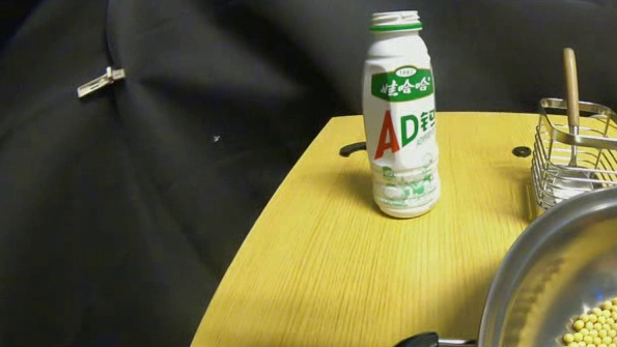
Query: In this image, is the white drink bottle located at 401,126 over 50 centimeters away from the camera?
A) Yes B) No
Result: B)
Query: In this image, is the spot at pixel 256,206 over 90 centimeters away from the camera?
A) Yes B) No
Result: B)
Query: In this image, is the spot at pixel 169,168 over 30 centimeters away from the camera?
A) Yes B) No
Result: A)
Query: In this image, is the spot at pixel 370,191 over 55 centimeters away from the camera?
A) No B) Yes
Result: A)
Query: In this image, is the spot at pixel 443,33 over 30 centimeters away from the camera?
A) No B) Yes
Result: B)
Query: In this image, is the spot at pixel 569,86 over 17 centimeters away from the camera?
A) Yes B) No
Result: A)
